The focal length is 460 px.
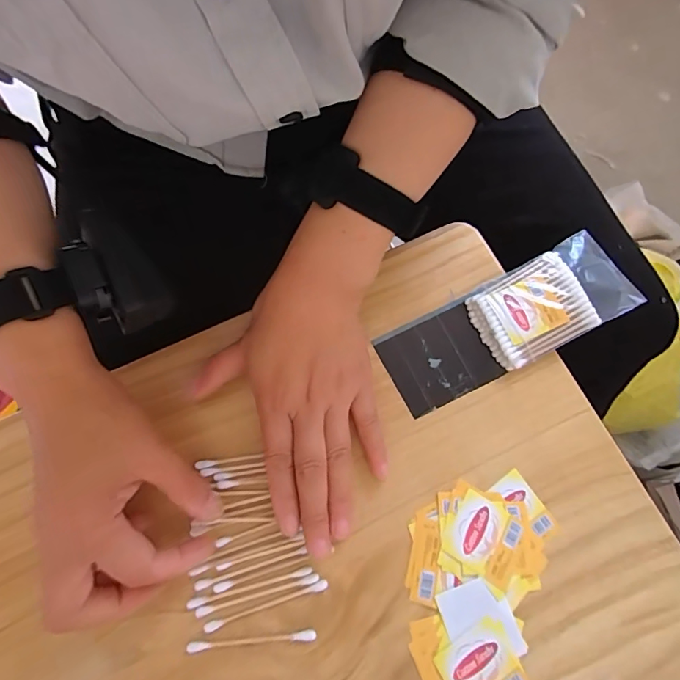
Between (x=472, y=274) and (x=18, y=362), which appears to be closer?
(x=18, y=362)

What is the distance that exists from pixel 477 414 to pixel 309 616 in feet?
0.515

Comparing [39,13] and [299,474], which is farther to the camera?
[299,474]

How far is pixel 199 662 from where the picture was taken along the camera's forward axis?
275mm

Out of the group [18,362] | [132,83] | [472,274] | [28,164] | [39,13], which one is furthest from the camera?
[472,274]

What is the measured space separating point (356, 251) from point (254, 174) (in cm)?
12.3

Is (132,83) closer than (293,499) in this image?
Yes

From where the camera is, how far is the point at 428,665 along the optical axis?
27.3 centimetres

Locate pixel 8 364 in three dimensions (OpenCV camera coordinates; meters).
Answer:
(-0.166, 0.011, 0.238)

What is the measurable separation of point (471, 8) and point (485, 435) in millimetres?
247

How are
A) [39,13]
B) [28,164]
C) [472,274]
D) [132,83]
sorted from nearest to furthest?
[39,13], [132,83], [28,164], [472,274]

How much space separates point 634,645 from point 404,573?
0.137 metres

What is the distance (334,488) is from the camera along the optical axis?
0.285 metres

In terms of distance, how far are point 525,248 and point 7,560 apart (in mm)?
414

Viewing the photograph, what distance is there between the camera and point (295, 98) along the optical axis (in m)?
0.213

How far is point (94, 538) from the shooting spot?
0.768 ft

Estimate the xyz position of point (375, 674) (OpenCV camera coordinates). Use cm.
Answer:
(2.1, 18.5, 27.4)

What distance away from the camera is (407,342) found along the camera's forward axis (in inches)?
12.63

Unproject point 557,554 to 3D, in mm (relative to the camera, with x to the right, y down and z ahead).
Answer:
(133, 129, 286)

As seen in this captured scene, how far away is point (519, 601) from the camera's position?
0.280 m

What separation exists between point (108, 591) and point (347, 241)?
0.224 metres

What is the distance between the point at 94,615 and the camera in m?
0.252

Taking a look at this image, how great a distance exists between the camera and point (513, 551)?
11.13 inches
